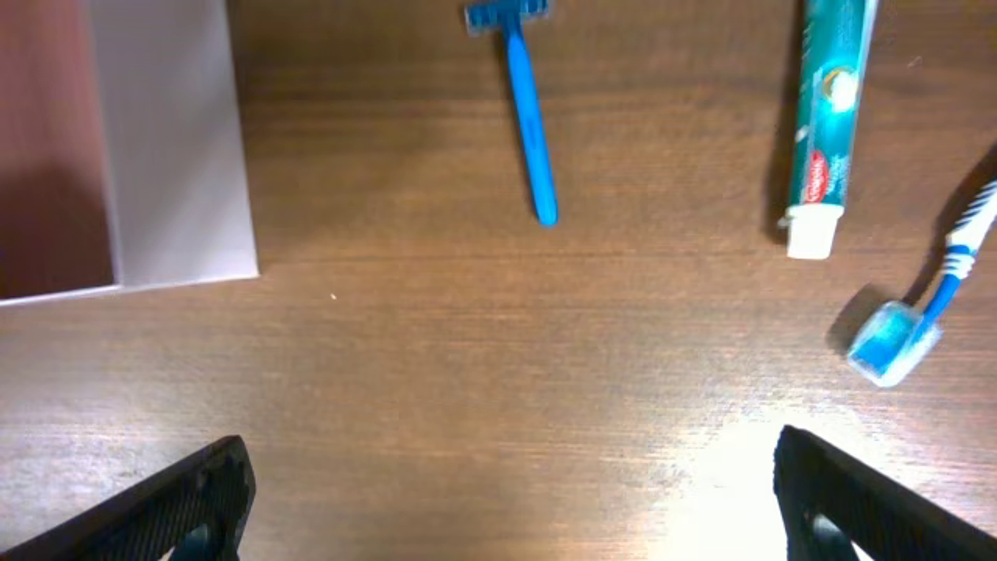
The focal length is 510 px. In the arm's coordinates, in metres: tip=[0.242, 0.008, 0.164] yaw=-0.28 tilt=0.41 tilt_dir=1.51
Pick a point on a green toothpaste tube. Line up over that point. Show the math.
Green toothpaste tube: pixel (846, 47)
Where the gripper would land: (526, 337)
Gap right in the image ≈ 0.144 m
Gap up in the image ≈ 0.138 m
Image right, in the arm's axes = (cos(yaw), sin(yaw)) = (cos(-0.28), sin(-0.28)) = (0.961, -0.276)
Image up, in the arm's axes = (-sin(yaw), cos(yaw)) = (0.276, 0.961)
Move = gap right × image right + gap up × image up = 0.144 × (0.961, -0.276) + 0.138 × (0.276, 0.961) = (0.176, 0.093) m
New position = tip + move = (0.242, 0.008) + (0.176, 0.093) = (0.418, 0.101) m
Distance to move = √(0.176² + 0.093²) = 0.199 m
Lined up before moving (within 0.02 m)? 0.199 ≥ 0.02, so no
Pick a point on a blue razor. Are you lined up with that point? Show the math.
Blue razor: pixel (486, 22)
Where the gripper would land: (526, 337)
Gap right in the image ≈ -0.022 m
Gap up in the image ≈ 0.161 m
Image right, in the arm's axes = (cos(yaw), sin(yaw)) = (cos(-0.28), sin(-0.28)) = (0.961, -0.276)
Image up, in the arm's axes = (-sin(yaw), cos(yaw)) = (0.276, 0.961)
Move = gap right × image right + gap up × image up = -0.022 × (0.961, -0.276) + 0.161 × (0.276, 0.961) = (0.023, 0.161) m
New position = tip + move = (0.242, 0.008) + (0.023, 0.161) = (0.265, 0.169) m
Distance to move = √(0.023² + 0.161²) = 0.163 m
Lined up (within 0.02 m)? 0.163 ≥ 0.02, so no
